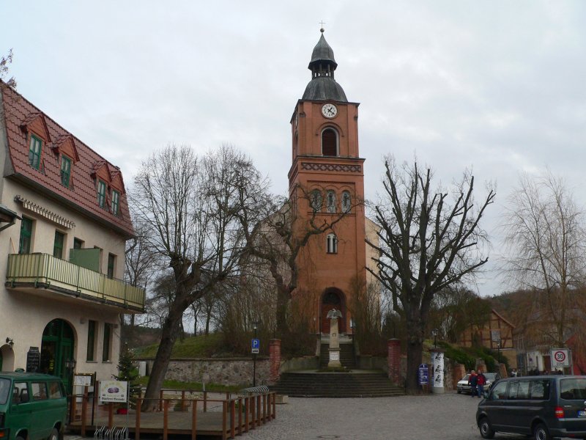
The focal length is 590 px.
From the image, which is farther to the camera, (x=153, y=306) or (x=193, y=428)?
(x=153, y=306)

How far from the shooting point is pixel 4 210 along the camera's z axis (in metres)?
17.1

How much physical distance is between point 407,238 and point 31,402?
24.1m

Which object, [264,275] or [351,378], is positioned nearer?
[264,275]

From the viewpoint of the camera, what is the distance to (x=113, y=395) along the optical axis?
15.6 meters

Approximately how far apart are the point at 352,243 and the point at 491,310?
1655 cm

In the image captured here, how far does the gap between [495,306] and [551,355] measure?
45.7 meters

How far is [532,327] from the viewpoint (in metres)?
26.2

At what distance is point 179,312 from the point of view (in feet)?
69.2

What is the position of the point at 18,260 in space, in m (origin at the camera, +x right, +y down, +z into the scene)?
(-8.73, 1.29, 18.62)

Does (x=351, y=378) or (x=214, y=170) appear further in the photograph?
(x=351, y=378)

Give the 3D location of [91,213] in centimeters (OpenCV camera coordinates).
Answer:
(-816, -25, 2366)

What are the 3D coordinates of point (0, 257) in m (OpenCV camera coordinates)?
(-9.09, 1.17, 18.19)

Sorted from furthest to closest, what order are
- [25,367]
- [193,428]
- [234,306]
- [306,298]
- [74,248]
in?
[306,298] → [234,306] → [74,248] → [25,367] → [193,428]

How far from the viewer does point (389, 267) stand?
108 ft

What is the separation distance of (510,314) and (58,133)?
21425 mm

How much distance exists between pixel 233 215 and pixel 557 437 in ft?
47.6

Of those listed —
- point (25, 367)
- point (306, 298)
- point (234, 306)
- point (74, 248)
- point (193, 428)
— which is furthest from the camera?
point (306, 298)

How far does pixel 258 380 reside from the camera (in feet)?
111

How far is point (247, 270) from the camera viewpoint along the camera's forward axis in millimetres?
23234

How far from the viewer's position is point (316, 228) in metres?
42.4

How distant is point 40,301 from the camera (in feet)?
66.5

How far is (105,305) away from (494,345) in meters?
51.5
